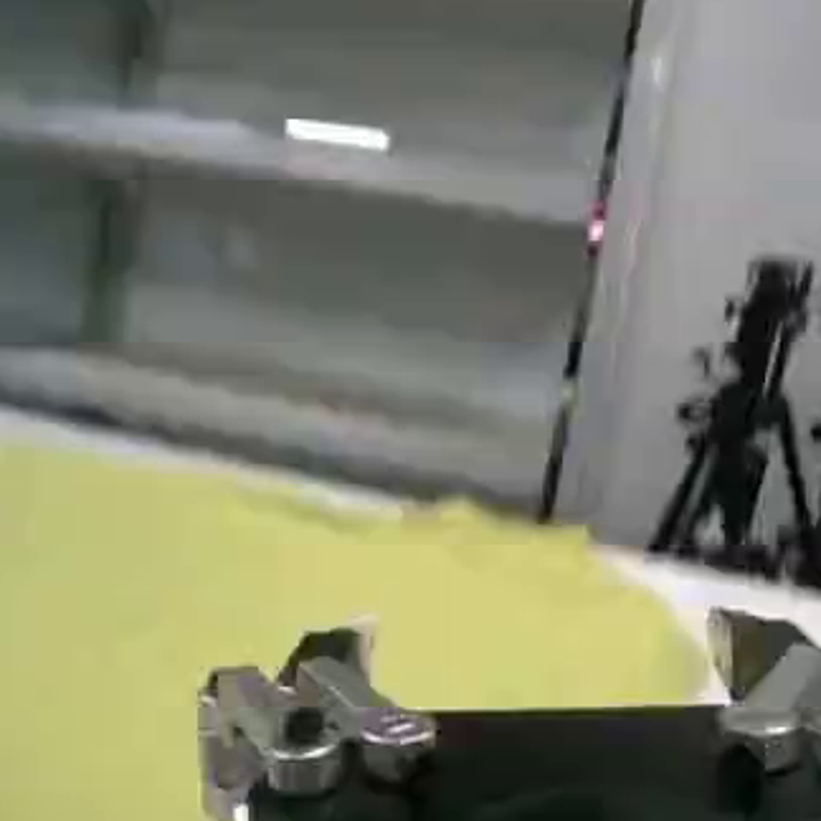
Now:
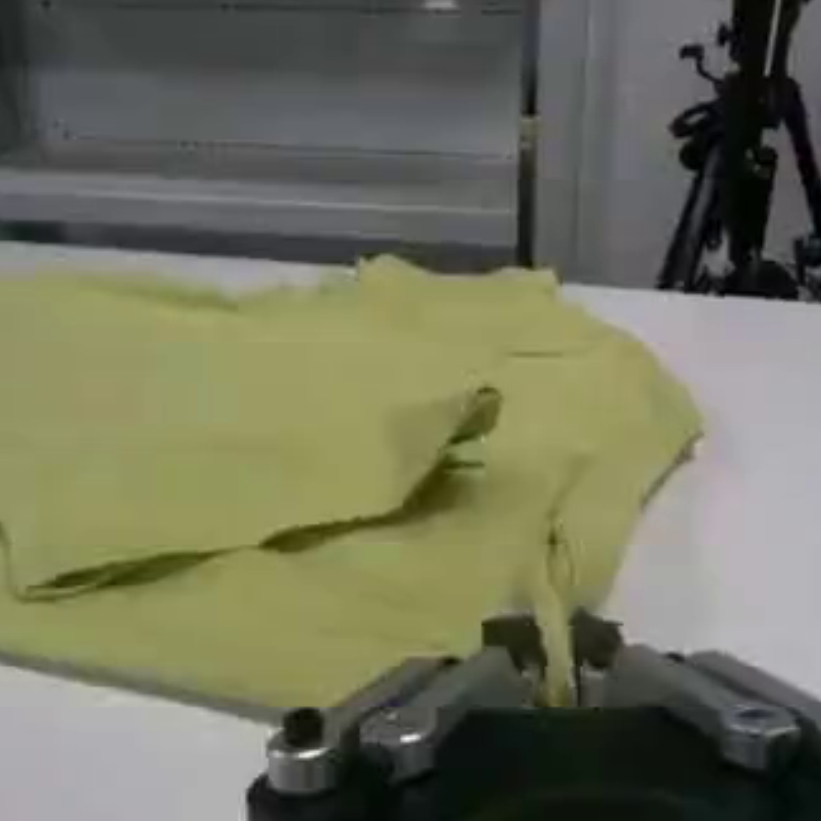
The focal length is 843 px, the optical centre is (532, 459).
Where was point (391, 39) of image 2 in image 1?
[448, 303]
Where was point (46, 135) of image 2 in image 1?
[129, 332]
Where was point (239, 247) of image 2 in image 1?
[275, 451]
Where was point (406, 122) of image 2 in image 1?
[448, 371]
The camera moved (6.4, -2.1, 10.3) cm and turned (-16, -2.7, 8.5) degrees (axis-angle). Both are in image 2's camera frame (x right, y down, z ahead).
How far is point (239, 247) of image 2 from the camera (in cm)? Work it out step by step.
Same point in image 1: (275, 451)
Lens distortion: small
Without the rotation = (275, 451) rotated by (16, 2.7, -8.5) degrees = (293, 248)
Shift in x = 293 - 239 = 54 px
Pixels from centre = 293 - 532 = -239 px
Depth = (focal length × move right - pixels from centre × move ahead) / shift = (843 × 6.4 - (-239) × 10.3) / 54 = (5395.2 - (-2461.7)) / 54 = 7856.9 / 54 = 145.5 cm
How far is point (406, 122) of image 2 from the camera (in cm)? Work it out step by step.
Same point in image 1: (448, 371)
Lens distortion: small
Without the rotation = (448, 371) rotated by (16, 2.7, -8.5) degrees = (452, 133)
Shift in x = 452 - 406 = 46 px
Pixels from centre = 452 - 532 = -80 px
Depth = (focal length × move right - pixels from centre × move ahead) / shift = (843 × 6.4 - (-80) × 10.3) / 46 = (5395.2 - (-824)) / 46 = 6219.2 / 46 = 135.2 cm
